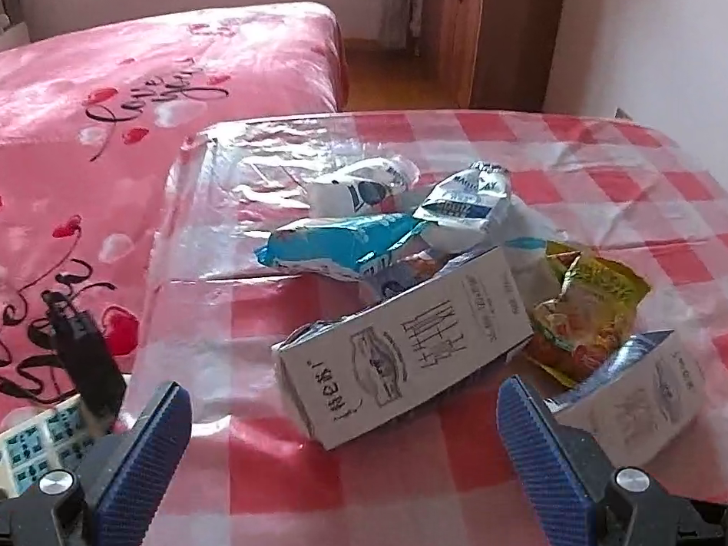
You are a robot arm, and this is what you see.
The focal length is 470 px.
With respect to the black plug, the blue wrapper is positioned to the right in the frame.
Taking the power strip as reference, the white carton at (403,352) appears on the right side in the photo.
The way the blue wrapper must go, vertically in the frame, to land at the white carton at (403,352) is down.
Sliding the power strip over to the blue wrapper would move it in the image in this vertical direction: up.
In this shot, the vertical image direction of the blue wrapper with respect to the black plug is up.
